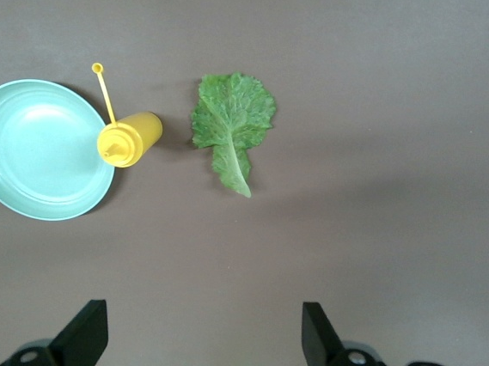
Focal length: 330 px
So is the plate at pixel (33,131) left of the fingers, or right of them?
left
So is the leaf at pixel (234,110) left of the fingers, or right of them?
right
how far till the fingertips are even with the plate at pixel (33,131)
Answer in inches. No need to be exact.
13 inches
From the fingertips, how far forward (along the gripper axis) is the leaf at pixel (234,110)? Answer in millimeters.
313 millimeters
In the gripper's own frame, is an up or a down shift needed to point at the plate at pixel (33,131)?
up
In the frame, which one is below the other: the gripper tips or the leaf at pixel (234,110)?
the gripper tips
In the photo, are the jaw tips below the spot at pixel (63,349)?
no
